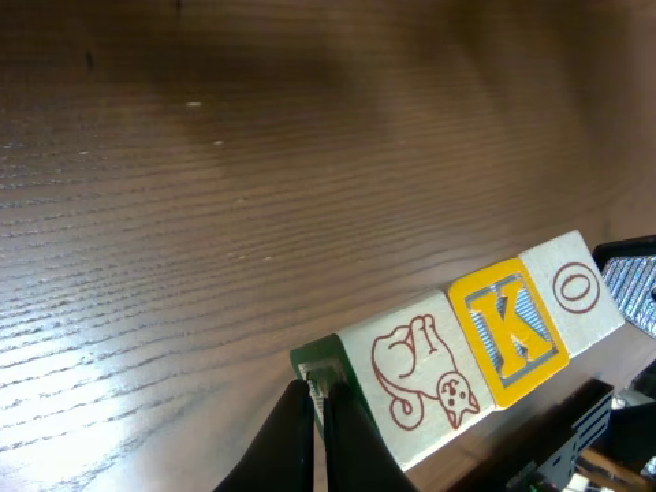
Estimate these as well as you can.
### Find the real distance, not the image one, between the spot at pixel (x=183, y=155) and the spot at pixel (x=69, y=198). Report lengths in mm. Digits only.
44

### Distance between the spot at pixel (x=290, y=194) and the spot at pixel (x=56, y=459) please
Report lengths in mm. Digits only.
143

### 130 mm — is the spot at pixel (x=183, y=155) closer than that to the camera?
No.

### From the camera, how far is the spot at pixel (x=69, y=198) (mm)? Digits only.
150

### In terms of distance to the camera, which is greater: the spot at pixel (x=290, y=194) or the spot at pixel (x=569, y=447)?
spot at pixel (x=569, y=447)

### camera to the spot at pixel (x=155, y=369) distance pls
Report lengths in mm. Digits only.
185

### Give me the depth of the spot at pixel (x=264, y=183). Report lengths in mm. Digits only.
196

